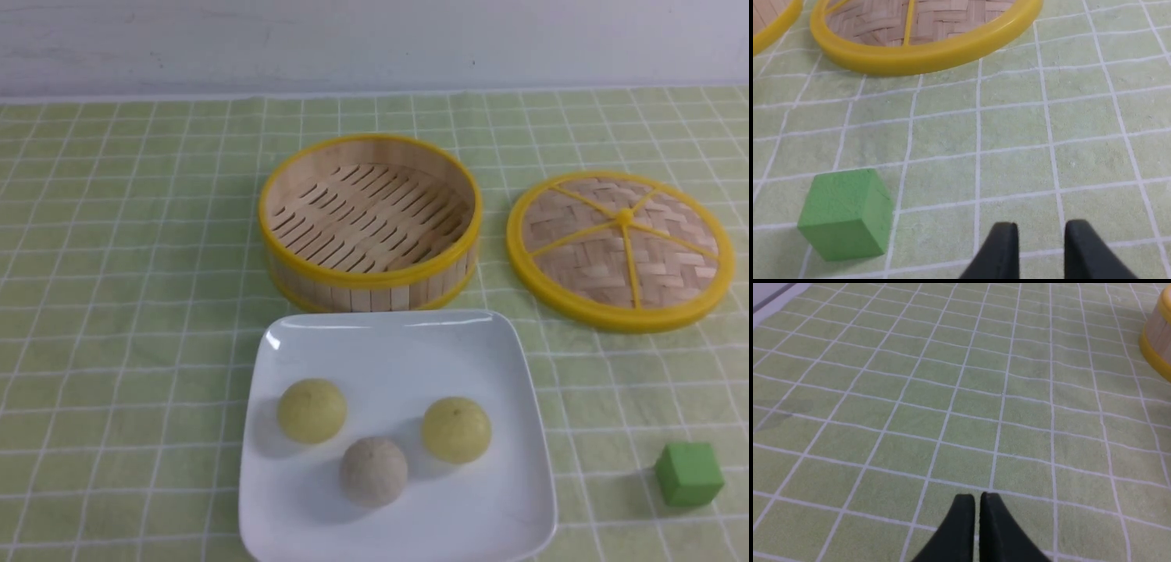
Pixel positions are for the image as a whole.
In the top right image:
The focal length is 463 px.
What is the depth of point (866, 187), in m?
0.249
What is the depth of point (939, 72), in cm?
38.1
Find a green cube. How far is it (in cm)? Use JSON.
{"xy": [847, 213], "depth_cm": 23.8}
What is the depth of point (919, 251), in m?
0.258
